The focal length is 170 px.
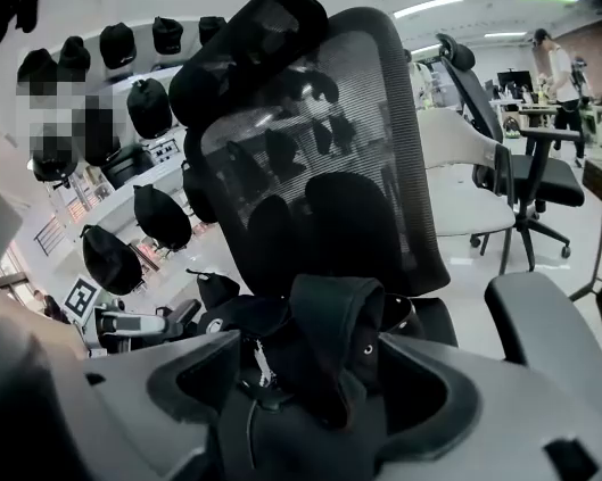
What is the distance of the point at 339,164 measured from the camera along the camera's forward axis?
0.863 feet

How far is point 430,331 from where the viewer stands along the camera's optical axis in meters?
0.258

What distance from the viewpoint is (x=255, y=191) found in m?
0.350

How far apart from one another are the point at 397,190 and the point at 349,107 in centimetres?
14.9

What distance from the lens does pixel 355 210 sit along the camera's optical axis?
0.902 feet

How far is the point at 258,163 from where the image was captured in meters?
0.328

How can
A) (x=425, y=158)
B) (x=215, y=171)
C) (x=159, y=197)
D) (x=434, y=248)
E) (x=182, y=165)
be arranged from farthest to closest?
(x=425, y=158) > (x=182, y=165) > (x=159, y=197) > (x=215, y=171) > (x=434, y=248)

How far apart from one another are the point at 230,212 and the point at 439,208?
0.793 metres

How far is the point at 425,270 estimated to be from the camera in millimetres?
267

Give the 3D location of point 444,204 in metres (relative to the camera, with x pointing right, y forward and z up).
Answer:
(0.627, 0.618, 0.169)

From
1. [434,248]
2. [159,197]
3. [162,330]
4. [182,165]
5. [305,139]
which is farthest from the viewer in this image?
[182,165]

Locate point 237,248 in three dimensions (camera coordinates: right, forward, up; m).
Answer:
(-0.159, 0.415, -0.019)

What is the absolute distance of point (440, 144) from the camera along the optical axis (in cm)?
62.9

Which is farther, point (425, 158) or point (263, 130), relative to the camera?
point (425, 158)

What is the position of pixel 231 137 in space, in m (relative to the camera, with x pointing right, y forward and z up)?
(-0.153, 0.338, 0.230)

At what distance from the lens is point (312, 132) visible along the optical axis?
0.265m

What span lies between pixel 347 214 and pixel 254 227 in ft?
0.675

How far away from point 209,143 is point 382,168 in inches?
15.29

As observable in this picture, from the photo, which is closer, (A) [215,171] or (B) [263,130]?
(B) [263,130]

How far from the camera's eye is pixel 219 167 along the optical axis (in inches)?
14.72

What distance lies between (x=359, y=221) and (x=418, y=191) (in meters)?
0.103

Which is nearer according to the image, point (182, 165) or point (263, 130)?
point (263, 130)

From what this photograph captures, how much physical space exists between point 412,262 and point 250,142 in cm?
38.5
